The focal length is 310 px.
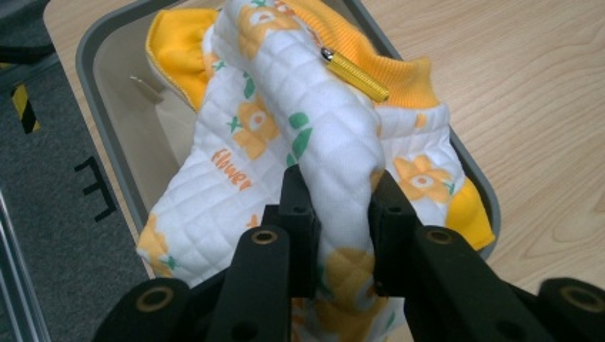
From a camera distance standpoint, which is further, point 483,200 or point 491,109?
point 491,109

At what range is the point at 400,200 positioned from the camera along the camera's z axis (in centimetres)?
8.3

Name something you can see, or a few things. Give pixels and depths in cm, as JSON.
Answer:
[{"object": "quilted white garment", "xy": [314, 134], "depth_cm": 8.7}, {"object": "bin", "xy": [99, 43], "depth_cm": 22.6}]

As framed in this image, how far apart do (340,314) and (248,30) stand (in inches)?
3.85

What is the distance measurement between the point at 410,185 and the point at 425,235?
0.057 m

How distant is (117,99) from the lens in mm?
237

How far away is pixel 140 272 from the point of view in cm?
85.8

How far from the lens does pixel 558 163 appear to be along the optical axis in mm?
263

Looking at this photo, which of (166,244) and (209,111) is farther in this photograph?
(209,111)

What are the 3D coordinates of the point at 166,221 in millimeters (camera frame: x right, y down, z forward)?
(-50, 18, 113)

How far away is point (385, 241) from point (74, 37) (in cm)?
39.8

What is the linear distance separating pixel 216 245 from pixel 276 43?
70 millimetres

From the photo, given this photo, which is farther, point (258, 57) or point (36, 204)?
point (36, 204)

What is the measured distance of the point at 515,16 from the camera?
0.977 ft

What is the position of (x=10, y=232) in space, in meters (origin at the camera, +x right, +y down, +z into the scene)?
(-0.864, 0.183, 0.910)

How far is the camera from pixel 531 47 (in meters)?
0.289

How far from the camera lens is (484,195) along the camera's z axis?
17.5 cm

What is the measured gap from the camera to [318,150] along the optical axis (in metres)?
0.085
